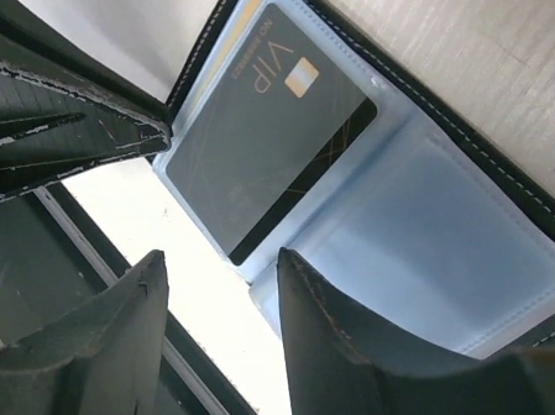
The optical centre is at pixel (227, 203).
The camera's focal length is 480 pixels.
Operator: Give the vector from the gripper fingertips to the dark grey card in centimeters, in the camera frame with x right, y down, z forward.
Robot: [2.1, -4.9, 1.4]
